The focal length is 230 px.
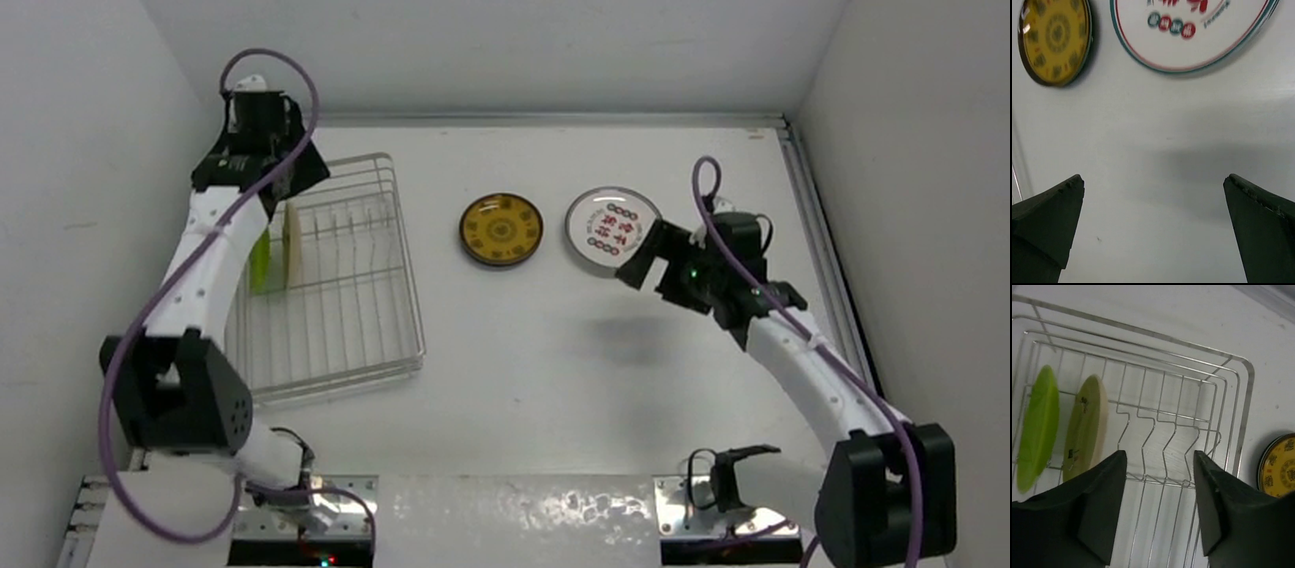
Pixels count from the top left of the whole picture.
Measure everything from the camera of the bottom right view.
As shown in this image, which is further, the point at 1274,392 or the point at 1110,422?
the point at 1274,392

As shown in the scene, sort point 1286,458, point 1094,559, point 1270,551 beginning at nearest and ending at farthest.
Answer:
point 1270,551, point 1094,559, point 1286,458

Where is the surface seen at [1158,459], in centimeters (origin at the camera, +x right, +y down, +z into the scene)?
(0.7, 5.2, 37.7)

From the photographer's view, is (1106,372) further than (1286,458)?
No

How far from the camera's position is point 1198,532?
38.4cm

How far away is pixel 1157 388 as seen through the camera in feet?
1.236

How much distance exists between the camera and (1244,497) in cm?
7.0

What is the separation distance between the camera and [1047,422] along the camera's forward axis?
0.764 feet

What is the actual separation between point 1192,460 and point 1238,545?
329 mm

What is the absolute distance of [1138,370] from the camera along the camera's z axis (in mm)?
372

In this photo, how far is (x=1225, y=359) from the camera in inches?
15.67

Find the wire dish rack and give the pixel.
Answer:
(1244, 412)

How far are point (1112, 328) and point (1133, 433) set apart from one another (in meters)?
0.168

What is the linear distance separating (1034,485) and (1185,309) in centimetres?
36.9

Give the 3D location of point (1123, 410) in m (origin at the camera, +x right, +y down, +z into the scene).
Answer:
(-0.047, -0.027, 0.369)

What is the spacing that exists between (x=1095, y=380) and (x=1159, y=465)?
18.0 cm

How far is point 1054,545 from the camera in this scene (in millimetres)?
62

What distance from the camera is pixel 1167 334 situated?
1.255 ft
